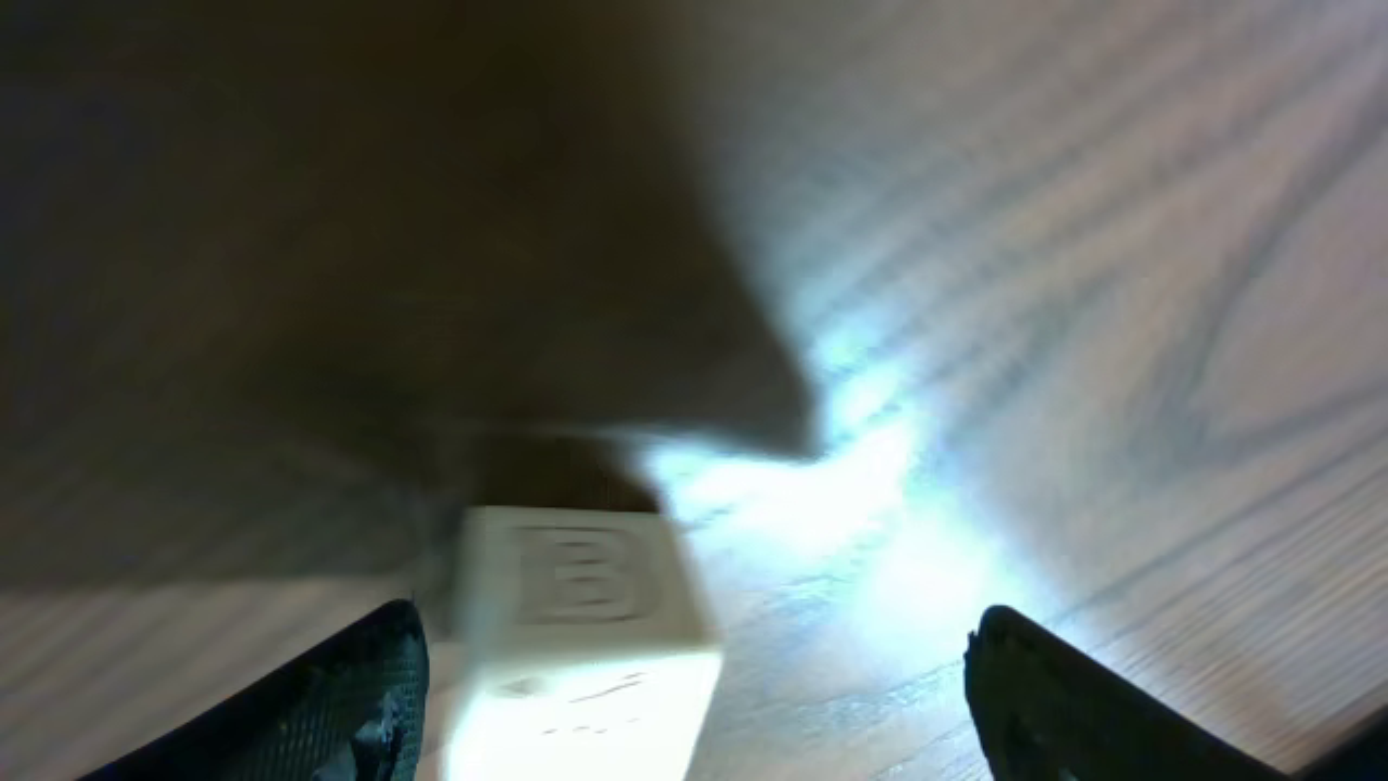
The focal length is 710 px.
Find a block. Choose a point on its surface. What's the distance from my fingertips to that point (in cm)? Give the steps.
Where the fingertips would meet: pixel (691, 641), depth ~ 9.5 cm
Block: pixel (590, 641), depth ~ 8.4 cm
Ahead = object depth - fingertip depth = 8.4 - 9.5 = -1.1 cm
Right of the fingertips ~ -1.2 cm
Down from the fingertips ~ -0.4 cm
Distance = sqrt(ahead**2 + right**2 + down**2) = sqrt((-1.1)**2 + (-1.2)**2 + (-0.4)**2) = 1.7 cm
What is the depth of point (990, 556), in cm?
13.5
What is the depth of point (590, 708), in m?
0.085
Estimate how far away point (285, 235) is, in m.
0.082
